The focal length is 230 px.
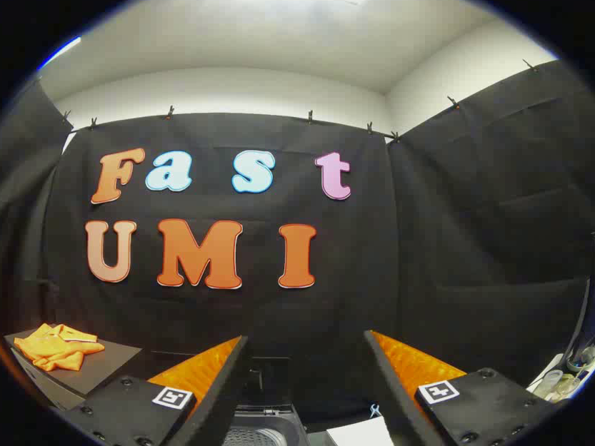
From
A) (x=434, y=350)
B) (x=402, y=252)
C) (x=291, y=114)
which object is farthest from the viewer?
(x=291, y=114)

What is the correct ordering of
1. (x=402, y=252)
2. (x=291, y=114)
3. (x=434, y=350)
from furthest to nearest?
(x=291, y=114) > (x=402, y=252) > (x=434, y=350)

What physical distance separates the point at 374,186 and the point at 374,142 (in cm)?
35.1

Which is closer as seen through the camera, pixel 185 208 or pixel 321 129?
pixel 185 208

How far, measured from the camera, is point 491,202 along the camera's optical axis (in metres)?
0.682

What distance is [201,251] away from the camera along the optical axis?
0.895 metres

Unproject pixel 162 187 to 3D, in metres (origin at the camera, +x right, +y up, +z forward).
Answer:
(-0.628, 0.205, 0.956)

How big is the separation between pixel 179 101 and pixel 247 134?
65.2 cm

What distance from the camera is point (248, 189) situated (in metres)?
1.032

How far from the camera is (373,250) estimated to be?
3.521 ft

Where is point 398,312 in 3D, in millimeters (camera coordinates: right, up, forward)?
(508, -506, 1017)

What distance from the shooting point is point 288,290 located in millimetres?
944

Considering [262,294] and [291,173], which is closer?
[262,294]

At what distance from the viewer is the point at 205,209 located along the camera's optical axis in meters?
0.957

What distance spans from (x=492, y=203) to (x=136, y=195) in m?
1.530

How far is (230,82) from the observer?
1.357 meters

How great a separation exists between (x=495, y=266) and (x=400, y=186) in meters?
0.700

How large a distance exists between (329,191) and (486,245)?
2.489ft

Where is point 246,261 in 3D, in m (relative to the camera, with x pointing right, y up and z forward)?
(-0.211, -0.178, 0.928)

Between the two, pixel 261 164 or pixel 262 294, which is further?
pixel 261 164

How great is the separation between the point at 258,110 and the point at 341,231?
1.012 metres

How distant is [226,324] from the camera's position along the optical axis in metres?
0.850

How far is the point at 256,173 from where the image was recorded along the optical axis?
1.064m
